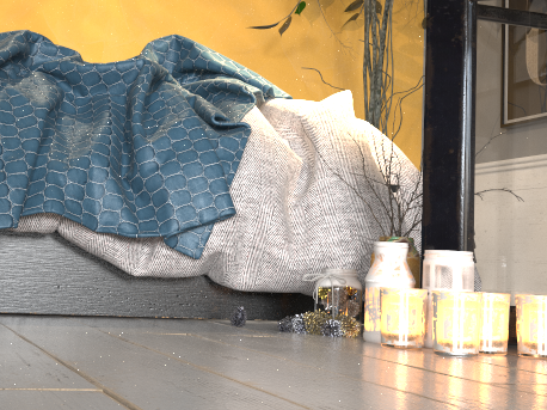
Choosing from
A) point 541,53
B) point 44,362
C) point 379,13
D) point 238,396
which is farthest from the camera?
point 379,13

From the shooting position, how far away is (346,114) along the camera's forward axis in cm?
253

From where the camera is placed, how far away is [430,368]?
4.71ft

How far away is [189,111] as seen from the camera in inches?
90.3

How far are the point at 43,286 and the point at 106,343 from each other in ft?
2.18

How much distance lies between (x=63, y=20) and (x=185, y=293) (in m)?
2.40

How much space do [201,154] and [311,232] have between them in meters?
0.29

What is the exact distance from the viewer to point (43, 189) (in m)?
2.10

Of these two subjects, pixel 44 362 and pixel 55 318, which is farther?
pixel 55 318

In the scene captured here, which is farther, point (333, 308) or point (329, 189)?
point (329, 189)

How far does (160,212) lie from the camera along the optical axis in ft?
7.12

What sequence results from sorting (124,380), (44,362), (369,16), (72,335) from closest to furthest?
(124,380) < (44,362) < (72,335) < (369,16)

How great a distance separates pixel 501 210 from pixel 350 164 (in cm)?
52

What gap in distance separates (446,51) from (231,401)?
1.17m

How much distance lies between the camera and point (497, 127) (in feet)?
6.43

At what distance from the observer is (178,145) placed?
223 cm

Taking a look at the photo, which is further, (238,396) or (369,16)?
(369,16)

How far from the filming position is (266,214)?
2238mm

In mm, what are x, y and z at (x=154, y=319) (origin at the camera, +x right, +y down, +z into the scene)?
(-254, 242, 2299)

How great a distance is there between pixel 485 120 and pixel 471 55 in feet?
0.42

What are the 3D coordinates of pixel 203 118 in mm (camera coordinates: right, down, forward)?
(-159, -196, 2399)

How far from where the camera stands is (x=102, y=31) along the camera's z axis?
4.48 meters

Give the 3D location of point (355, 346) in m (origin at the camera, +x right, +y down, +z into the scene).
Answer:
(0.14, 0.23, 1.81)
